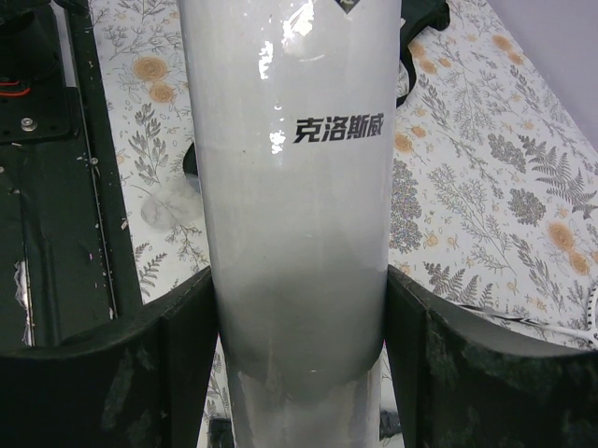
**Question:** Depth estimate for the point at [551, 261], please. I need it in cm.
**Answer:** 46.7 cm

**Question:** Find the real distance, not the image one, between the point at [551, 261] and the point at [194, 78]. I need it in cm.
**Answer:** 51.8 cm

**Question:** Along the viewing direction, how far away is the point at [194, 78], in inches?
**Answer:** 3.6 in

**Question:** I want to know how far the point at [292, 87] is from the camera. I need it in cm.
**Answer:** 8.2 cm

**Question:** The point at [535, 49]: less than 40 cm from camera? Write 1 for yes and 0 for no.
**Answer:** 0

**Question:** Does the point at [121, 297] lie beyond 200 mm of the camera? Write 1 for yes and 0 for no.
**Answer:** 1

